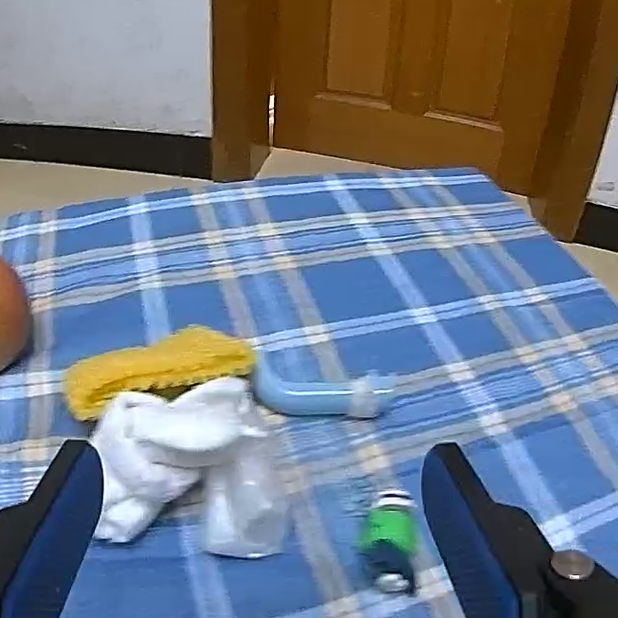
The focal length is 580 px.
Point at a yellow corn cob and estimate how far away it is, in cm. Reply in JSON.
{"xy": [163, 374], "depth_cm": 24.2}
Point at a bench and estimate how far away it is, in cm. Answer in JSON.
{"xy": [466, 280], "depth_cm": 35.6}
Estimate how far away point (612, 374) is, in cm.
29.1
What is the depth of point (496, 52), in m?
1.341
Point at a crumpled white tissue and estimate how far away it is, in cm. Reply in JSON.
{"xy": [172, 441], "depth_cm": 19.6}
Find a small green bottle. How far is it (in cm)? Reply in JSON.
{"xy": [386, 531], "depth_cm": 20.4}
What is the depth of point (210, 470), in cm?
21.7
